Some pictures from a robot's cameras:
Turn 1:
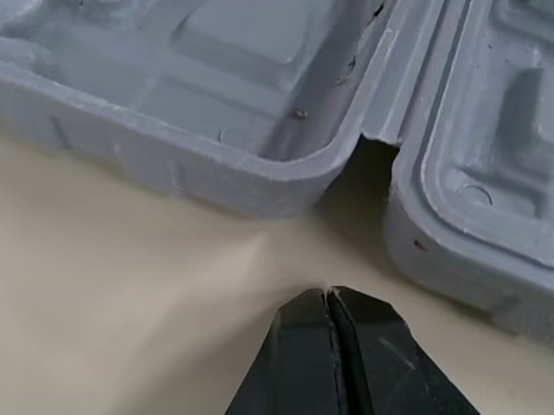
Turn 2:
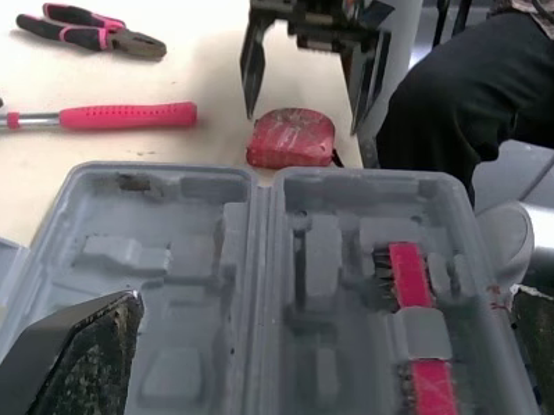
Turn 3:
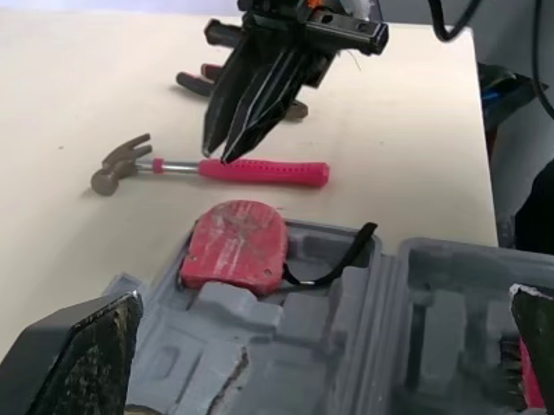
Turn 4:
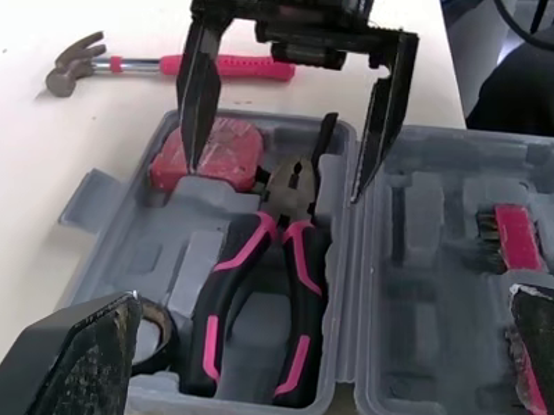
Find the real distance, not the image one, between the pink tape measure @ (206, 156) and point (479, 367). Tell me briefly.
Looks like 0.179 m.
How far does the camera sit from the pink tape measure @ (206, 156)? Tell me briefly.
It's roughly 0.311 m from the lens.
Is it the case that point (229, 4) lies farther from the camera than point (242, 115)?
no
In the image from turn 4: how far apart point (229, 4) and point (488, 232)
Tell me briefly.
That's roughly 0.164 m.
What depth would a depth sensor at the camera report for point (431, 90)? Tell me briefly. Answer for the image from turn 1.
It's about 0.105 m away.
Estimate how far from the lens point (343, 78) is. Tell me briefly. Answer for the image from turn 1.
Point (343, 78) sits about 0.127 m away.
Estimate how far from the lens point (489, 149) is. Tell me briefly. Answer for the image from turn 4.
0.319 m or so.
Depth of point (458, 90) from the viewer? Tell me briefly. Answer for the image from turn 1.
Its depth is about 0.105 m.
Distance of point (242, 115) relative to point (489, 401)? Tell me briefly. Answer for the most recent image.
Roughly 0.216 m.
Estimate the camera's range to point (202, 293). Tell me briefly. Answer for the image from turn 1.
Looks like 0.102 m.
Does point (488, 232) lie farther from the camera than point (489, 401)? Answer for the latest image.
yes
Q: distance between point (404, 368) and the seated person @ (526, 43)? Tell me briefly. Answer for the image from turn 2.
They're about 0.836 m apart.
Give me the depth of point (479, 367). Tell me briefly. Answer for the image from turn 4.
It's about 0.222 m away.
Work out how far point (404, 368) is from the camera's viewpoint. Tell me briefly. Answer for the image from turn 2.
Around 0.246 m.
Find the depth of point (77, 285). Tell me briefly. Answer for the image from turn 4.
Roughly 0.245 m.
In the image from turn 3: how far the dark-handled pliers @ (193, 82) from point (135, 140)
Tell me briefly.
I'd say 0.112 m.
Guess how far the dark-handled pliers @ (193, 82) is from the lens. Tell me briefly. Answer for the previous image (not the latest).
The depth is 0.538 m.
